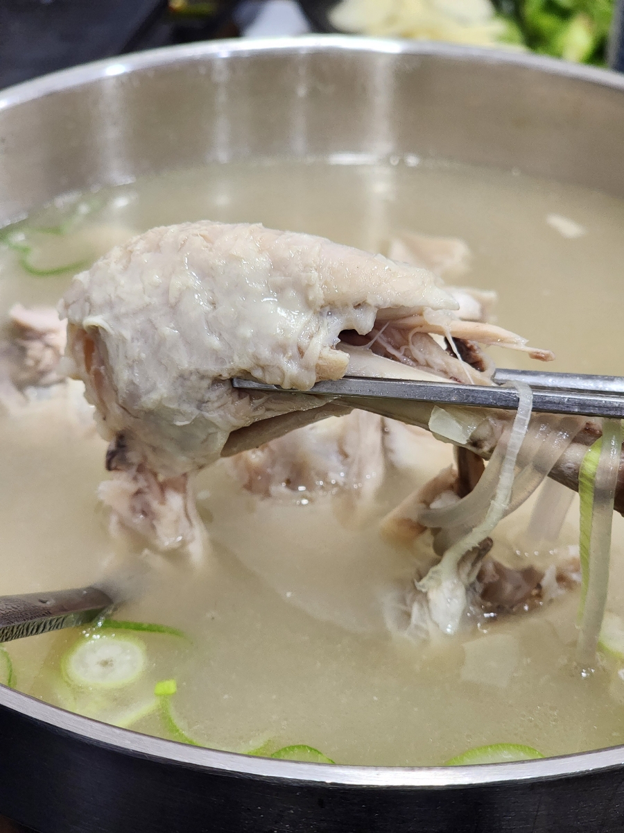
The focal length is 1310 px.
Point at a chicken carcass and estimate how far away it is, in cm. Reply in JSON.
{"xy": [224, 334], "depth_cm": 34.8}
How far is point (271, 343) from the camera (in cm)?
34.5
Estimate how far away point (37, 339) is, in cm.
49.3
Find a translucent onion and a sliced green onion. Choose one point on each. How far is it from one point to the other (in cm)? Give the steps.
Translucent onion: at (448, 566), depth ≈ 38.9 cm
Sliced green onion: at (495, 754), depth ≈ 35.6 cm
Gap across the image ≈ 4.8 cm
Depth gap = 38.9 - 35.6 = 3.3 cm
Total distance = √(gap across the image² + depth gap²) = √(4.8² + 3.3²) = 5.8 cm
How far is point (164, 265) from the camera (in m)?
0.356
